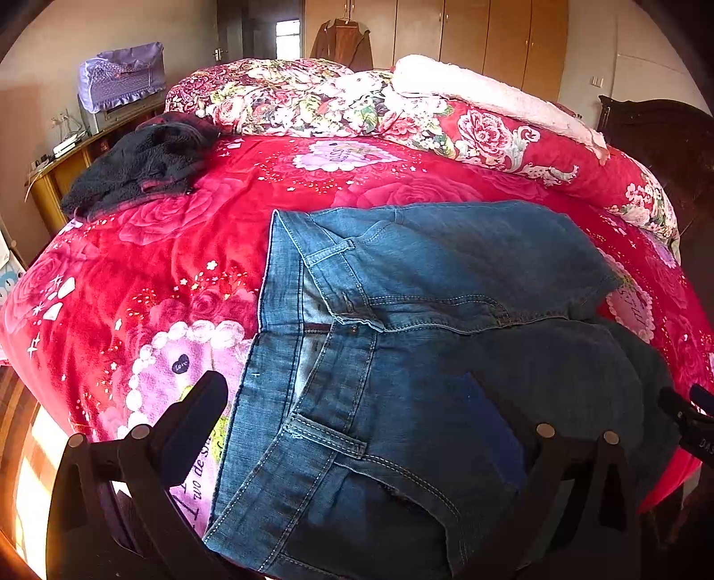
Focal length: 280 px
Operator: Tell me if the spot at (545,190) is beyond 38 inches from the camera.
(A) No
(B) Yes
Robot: A
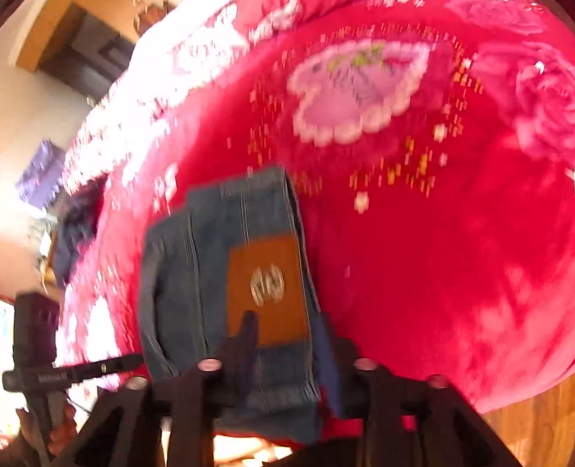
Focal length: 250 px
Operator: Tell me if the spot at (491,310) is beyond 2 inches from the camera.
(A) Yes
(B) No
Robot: A
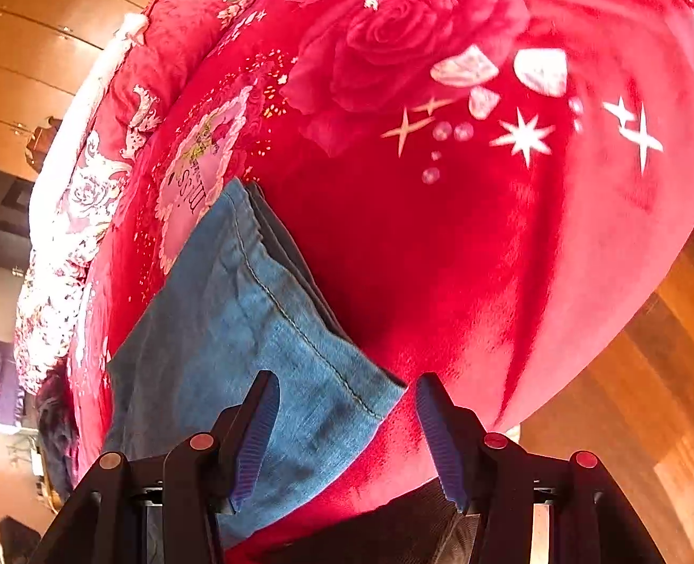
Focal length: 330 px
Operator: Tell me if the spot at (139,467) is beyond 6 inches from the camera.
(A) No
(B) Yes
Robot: A
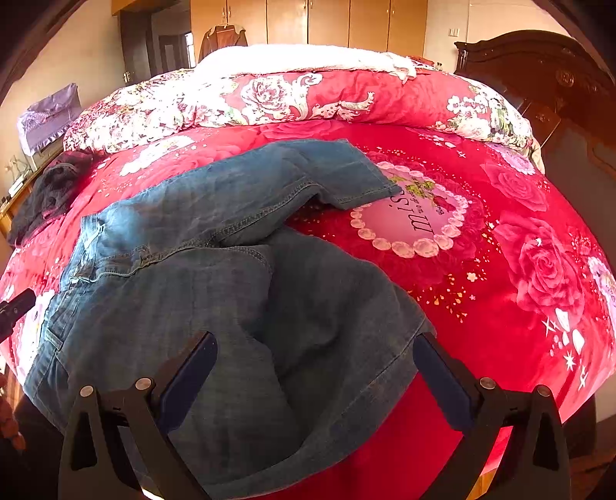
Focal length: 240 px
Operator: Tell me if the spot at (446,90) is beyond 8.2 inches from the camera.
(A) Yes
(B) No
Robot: A
